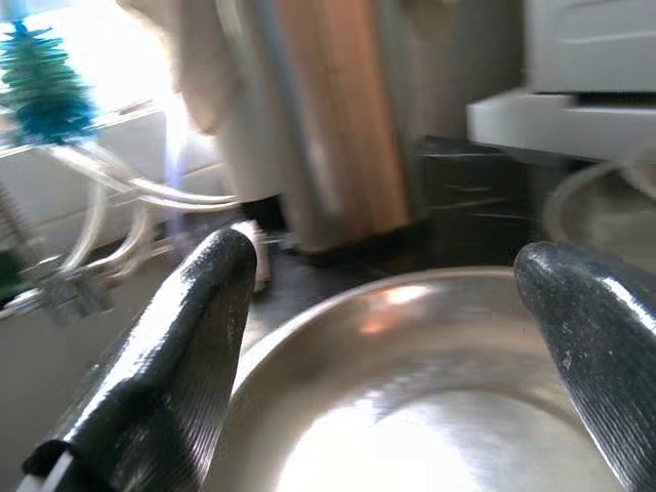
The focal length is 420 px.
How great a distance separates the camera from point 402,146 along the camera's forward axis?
0.297 meters

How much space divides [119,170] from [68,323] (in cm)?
13.4

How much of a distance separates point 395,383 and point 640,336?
0.434 feet

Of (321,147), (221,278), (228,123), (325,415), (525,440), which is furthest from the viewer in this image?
(228,123)

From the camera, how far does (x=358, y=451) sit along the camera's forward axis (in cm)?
16.7

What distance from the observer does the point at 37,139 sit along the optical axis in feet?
0.968

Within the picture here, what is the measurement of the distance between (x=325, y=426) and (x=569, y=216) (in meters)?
0.173

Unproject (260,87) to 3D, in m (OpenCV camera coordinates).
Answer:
(-0.049, -0.107, 0.283)

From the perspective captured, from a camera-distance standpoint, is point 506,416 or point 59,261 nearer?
point 506,416

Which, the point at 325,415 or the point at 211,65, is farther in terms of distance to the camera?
the point at 211,65

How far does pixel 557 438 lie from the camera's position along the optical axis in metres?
0.149

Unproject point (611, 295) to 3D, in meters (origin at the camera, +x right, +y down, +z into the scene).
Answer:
(0.048, 0.009, 0.069)

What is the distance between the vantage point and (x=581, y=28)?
395 mm

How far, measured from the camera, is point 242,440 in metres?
0.159

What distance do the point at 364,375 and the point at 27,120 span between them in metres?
0.291

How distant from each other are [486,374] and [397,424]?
0.144 ft

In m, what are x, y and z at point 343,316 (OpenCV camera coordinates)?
(0.006, 0.036, 0.199)

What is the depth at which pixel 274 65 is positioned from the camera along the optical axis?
10.60 inches

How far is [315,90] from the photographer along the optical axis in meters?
0.272

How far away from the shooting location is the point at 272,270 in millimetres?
328

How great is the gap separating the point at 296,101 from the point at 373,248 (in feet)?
0.402

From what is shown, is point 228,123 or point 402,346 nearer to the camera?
point 402,346

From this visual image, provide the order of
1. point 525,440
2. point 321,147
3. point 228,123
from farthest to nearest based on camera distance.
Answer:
point 228,123
point 321,147
point 525,440
